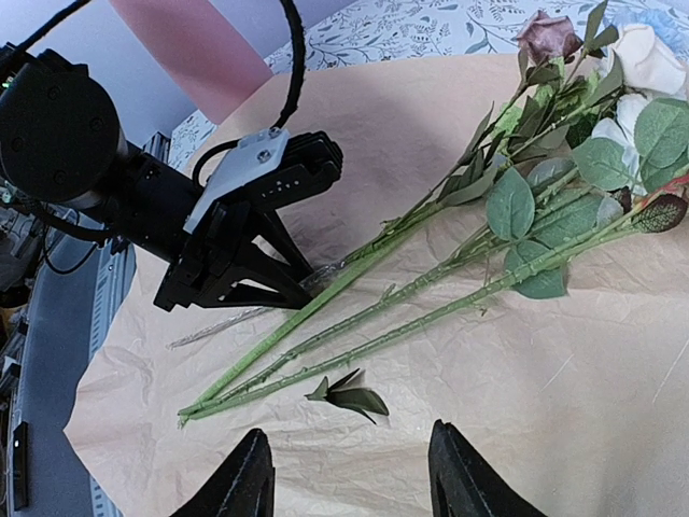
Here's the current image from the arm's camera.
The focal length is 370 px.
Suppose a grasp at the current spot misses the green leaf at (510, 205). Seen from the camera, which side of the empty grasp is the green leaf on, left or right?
Right.
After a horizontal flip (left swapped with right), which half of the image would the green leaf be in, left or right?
Left.
